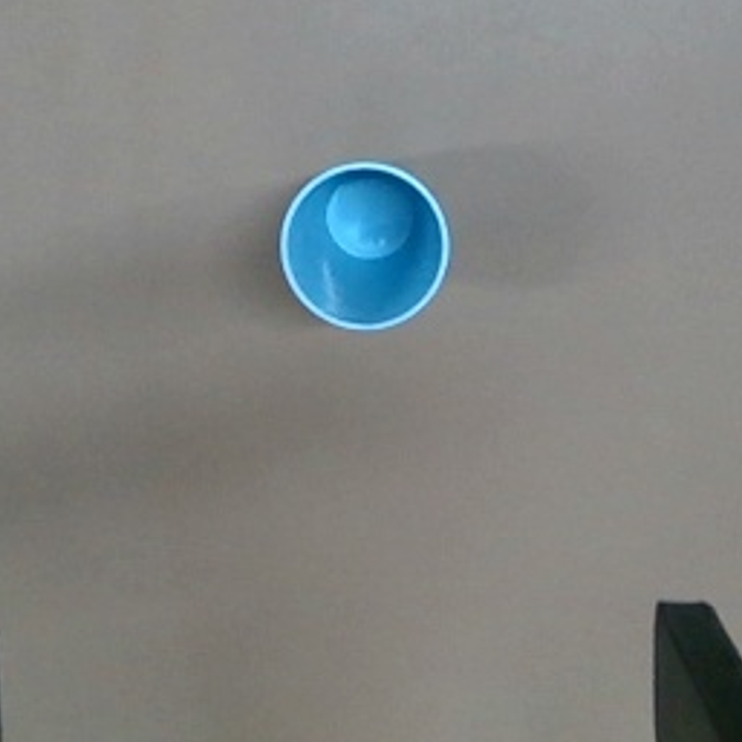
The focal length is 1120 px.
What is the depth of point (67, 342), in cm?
63.4
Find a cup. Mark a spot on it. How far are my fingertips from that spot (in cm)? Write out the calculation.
Where the fingertips would meet: at (326, 625), depth ≈ 16.4 cm
Cup: at (365, 243), depth ≈ 61.0 cm
Forward = object depth - fingertip depth = 61.0 - 16.4 = 44.6 cm
Right of the fingertips ≈ -0.8 cm
Down from the fingertips ≈ -4.6 cm
Total distance = √(forward² + right² + down²) = √(44.6² + (-0.8)² + (-4.6)²) = 44.8 cm
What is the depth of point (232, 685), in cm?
66.3
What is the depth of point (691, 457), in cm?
63.8
